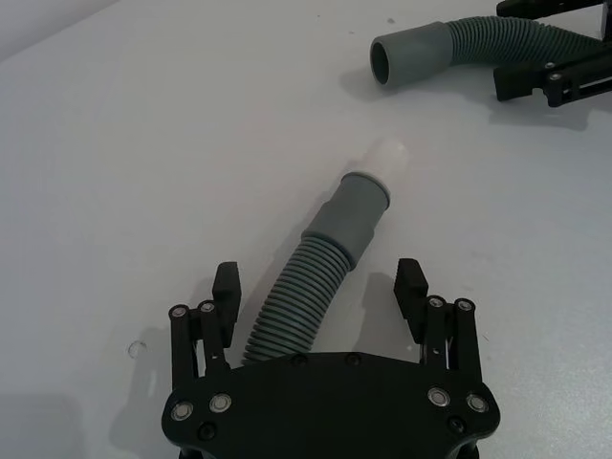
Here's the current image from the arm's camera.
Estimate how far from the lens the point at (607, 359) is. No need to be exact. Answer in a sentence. The depth is 155 millimeters.
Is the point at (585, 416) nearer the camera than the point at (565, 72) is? Yes.
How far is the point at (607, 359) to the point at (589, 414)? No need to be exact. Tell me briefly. Just about 26 millimeters.
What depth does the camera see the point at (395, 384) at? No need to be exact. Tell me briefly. Maybe 101 millimeters.
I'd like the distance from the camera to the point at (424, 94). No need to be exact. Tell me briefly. Roughly 231 millimeters from the viewpoint.
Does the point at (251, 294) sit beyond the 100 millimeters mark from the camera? Yes.
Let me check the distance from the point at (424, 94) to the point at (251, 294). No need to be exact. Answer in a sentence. My estimate is 160 millimeters.
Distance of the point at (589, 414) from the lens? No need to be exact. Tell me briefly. 145 millimeters from the camera.
